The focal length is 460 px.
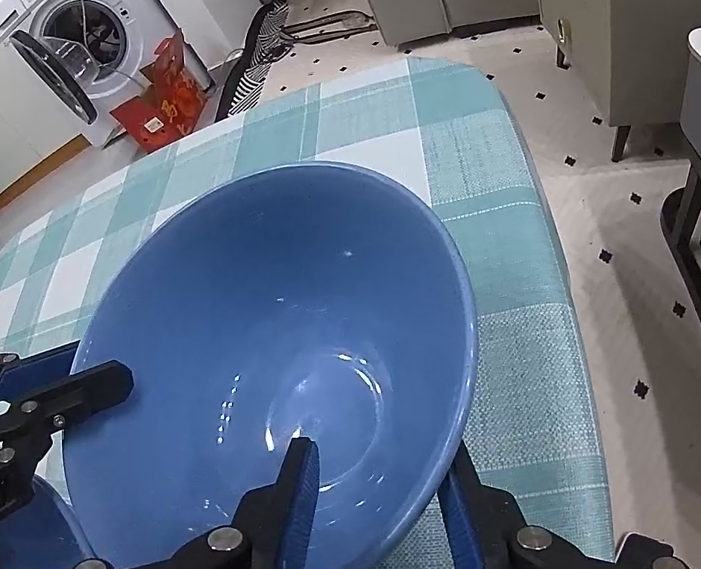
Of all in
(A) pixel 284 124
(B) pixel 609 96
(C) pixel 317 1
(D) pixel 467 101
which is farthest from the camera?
(C) pixel 317 1

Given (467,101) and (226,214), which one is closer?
(226,214)

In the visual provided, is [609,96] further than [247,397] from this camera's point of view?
Yes

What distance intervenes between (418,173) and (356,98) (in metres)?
0.11

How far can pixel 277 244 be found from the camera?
7.84 inches

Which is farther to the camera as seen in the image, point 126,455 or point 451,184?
point 451,184

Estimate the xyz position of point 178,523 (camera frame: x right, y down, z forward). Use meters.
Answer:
(-0.071, 0.094, 0.157)

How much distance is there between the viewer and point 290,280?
204 mm

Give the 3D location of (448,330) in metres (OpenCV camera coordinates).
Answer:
(0.029, 0.013, 0.133)

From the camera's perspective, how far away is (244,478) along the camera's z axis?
18.7 centimetres

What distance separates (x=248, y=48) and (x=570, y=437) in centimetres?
168.4

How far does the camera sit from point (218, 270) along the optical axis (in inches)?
8.09

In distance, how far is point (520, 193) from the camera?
0.24 metres

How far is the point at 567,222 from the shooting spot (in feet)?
2.39

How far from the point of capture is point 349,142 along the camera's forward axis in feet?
1.04

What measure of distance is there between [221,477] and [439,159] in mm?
219

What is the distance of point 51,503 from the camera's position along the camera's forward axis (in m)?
0.14

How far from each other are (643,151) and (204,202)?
0.88 metres

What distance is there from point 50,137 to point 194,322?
7.082 feet

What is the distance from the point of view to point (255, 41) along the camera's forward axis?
5.035 ft

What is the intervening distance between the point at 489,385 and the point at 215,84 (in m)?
1.64

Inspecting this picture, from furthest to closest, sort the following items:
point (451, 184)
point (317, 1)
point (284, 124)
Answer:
point (317, 1), point (284, 124), point (451, 184)

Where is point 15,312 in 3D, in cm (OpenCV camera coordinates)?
(-37.4, 1.7, 40.9)
